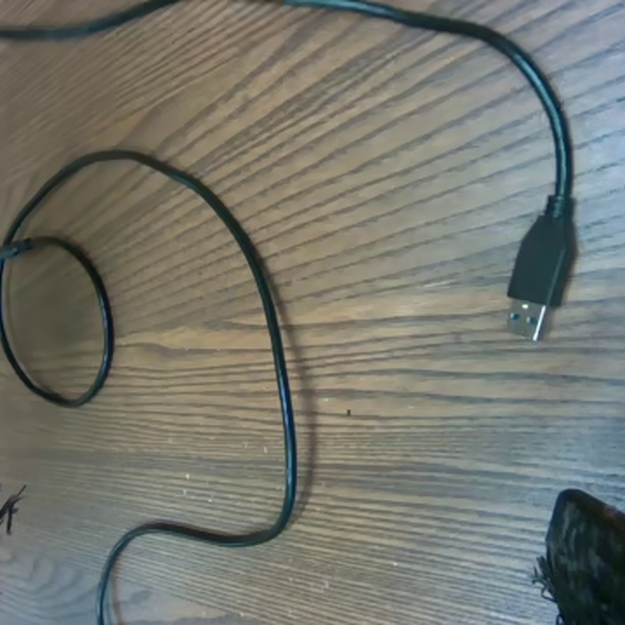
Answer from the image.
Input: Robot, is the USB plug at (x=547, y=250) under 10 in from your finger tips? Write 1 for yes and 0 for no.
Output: 1
